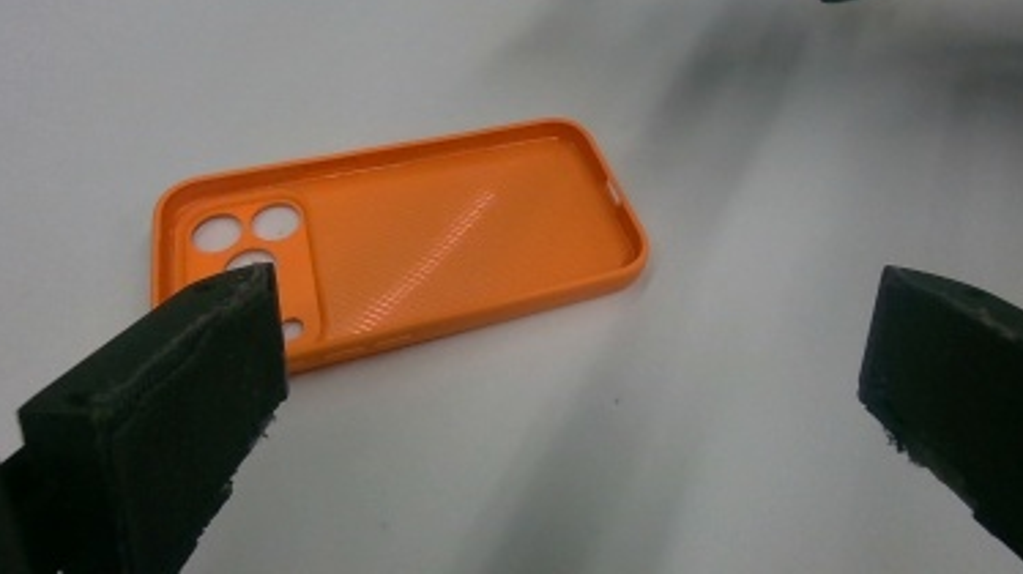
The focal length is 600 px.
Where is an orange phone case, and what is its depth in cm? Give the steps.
Location: (392, 239)
Endpoints: (152, 291), (632, 211)
Size in pixels = √((632 - 152)² + (291 - 211)²) = 487 px
Real size ≈ 15.4 cm
Depth = focal length × real size / size in pixels = 600 × 15.4 / 487 = 19.0 cm
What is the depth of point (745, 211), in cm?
22.2
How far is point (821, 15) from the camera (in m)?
0.299
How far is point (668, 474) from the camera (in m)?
0.165
